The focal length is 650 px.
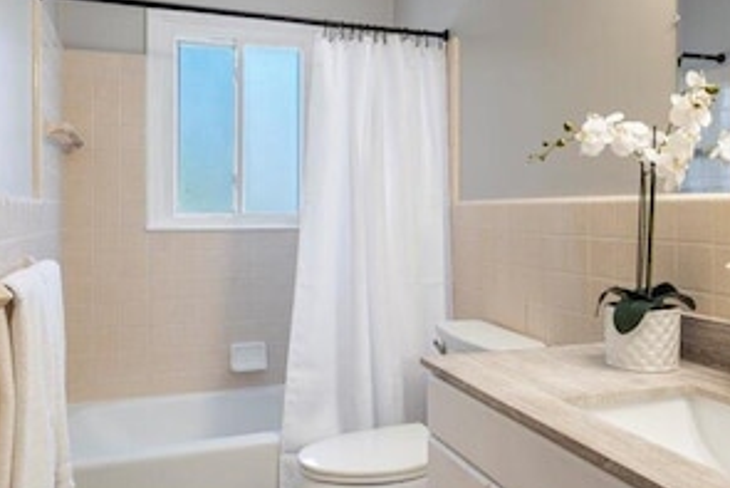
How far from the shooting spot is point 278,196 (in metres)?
3.28

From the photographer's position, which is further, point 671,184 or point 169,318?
point 169,318

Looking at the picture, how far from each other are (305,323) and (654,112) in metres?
1.47

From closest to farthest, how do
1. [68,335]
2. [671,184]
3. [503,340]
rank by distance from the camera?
[671,184], [503,340], [68,335]

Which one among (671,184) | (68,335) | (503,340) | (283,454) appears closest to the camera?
(671,184)

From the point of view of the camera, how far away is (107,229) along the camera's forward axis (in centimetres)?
300

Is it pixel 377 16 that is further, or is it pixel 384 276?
pixel 377 16

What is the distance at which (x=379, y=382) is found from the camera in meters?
2.55

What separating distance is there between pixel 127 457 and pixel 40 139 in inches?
44.8

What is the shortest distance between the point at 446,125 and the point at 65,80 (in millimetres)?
1672

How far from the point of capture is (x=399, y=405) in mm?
2574

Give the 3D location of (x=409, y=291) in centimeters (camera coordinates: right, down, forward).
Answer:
(19, 18, 258)

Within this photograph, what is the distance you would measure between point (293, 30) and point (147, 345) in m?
1.64

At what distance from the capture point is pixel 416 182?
8.55ft

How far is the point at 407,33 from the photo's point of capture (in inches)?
102

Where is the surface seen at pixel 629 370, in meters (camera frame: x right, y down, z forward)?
(0.56, 0.26, 1.34)

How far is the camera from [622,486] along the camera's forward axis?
87 centimetres

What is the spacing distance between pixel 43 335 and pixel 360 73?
1.59 m

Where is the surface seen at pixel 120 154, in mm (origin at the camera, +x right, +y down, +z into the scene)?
(-1095, -410, 3007)

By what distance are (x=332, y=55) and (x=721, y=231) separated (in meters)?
1.63

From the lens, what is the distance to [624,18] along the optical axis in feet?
5.51

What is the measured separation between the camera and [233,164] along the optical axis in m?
3.20

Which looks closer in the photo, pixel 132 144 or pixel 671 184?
pixel 671 184
